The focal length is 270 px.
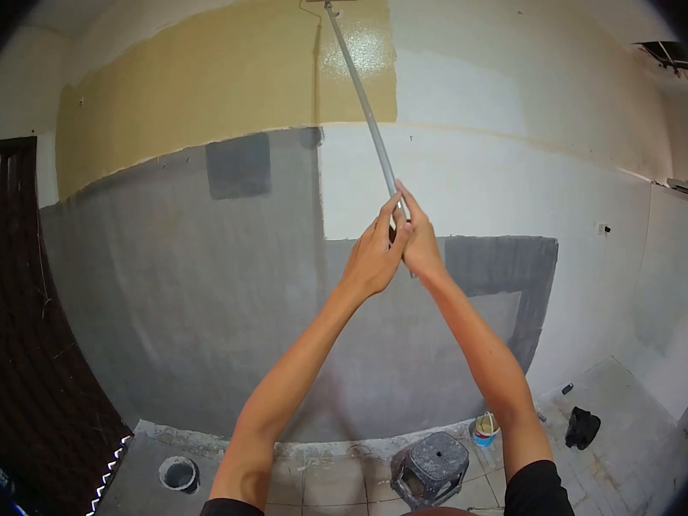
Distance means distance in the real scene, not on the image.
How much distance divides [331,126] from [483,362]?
97.3 centimetres

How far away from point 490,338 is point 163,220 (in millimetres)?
1330

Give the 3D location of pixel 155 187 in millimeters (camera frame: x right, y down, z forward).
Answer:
(-898, -344, 997)

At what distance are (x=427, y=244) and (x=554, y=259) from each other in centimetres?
137.1

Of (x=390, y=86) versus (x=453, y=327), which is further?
(x=390, y=86)

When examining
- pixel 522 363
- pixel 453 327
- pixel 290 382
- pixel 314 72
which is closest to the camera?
pixel 290 382

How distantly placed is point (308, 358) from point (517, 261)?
1.298 m

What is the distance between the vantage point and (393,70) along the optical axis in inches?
35.48

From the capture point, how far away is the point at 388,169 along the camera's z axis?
45.5cm

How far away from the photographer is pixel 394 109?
36.99 inches

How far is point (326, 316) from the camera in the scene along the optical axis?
37.3 centimetres

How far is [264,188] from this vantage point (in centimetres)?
103.3

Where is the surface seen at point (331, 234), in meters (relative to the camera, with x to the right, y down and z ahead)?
(-0.051, -0.101, 1.116)

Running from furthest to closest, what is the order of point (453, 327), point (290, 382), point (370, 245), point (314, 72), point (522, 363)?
point (522, 363), point (314, 72), point (370, 245), point (453, 327), point (290, 382)

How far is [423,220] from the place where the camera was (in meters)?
0.399

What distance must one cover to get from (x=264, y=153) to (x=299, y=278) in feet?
1.842

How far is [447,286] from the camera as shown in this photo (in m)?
0.356

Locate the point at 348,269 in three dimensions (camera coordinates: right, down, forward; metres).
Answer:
(0.008, 0.018, 0.416)

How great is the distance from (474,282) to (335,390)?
37.80 inches

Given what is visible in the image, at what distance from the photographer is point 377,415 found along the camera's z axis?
1457 millimetres

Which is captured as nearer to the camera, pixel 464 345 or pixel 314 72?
pixel 464 345

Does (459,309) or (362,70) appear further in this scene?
(362,70)

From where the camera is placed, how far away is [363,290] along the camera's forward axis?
391 millimetres
